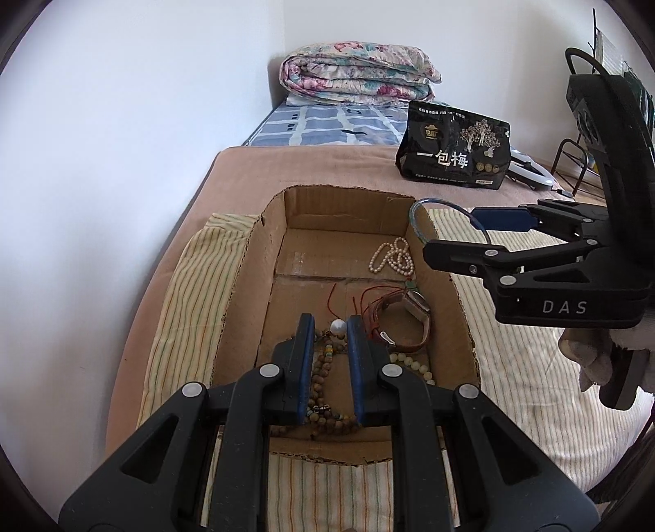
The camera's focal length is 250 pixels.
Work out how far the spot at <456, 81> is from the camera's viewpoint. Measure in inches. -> 48.5 inches
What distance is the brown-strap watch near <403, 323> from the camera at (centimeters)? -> 22.7 centimeters
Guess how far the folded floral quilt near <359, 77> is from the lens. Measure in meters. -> 0.914 meters
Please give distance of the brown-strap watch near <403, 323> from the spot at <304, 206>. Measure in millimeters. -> 177 millimeters
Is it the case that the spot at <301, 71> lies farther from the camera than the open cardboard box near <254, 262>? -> yep
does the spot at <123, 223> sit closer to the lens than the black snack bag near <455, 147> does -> yep
